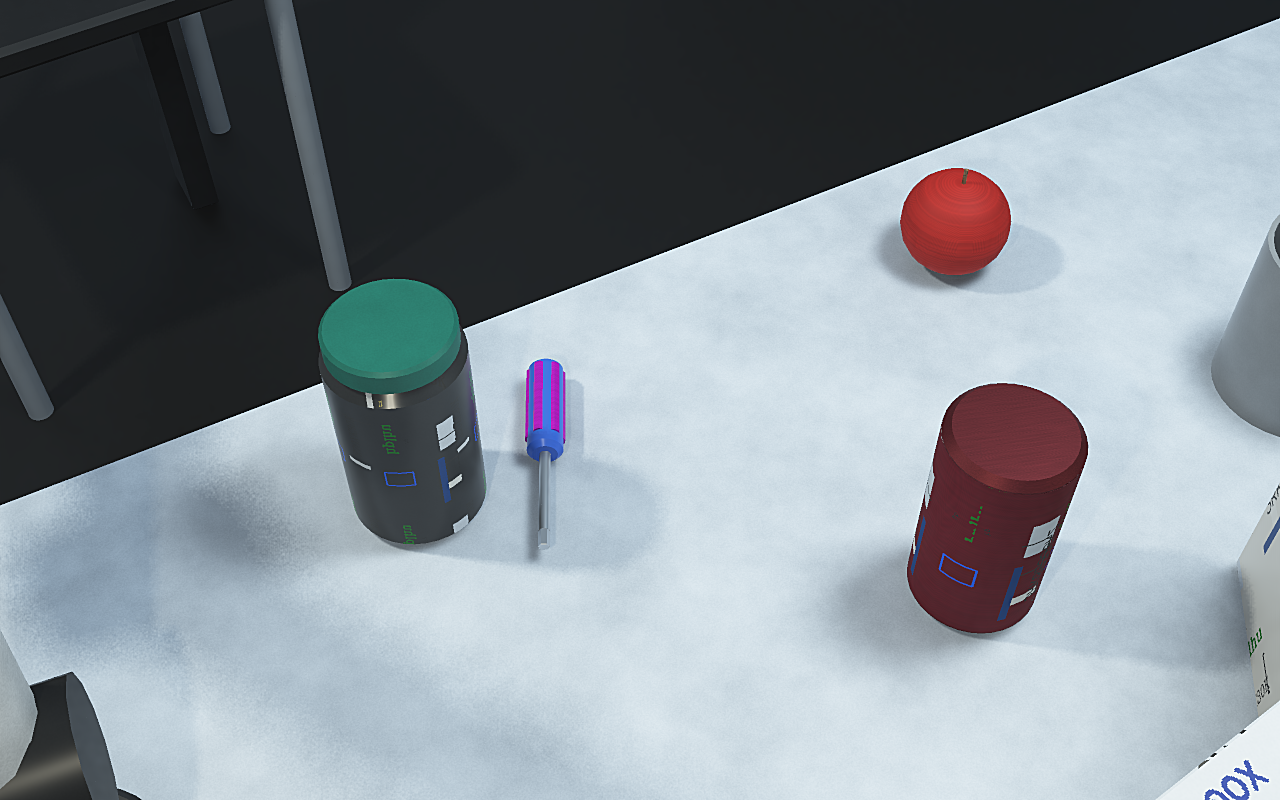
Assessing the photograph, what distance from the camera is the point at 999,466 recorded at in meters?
0.628

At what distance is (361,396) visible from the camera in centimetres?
66.3

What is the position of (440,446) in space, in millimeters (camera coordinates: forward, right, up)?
(694, -98, -23)

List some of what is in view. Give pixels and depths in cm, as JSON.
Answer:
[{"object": "screwdriver", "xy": [545, 430], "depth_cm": 77.5}, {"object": "jar", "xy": [403, 409], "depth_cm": 66.4}]

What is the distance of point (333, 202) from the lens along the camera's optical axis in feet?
5.474

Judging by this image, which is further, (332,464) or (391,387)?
(332,464)

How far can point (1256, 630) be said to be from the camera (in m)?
0.697

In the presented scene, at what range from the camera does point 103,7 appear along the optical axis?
136.1 cm

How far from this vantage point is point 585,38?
2.122 m

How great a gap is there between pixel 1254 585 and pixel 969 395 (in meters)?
0.189

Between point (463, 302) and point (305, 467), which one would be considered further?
point (463, 302)

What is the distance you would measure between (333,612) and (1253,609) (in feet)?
1.520

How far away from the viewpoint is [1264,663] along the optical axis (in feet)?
2.233

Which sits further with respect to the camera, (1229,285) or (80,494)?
(1229,285)

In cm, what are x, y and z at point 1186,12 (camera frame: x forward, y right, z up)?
(216.5, 83.8, 59.4)

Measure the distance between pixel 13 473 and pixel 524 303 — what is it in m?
0.614

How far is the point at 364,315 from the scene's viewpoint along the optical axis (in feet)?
2.214

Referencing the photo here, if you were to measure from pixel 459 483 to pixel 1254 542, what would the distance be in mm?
405
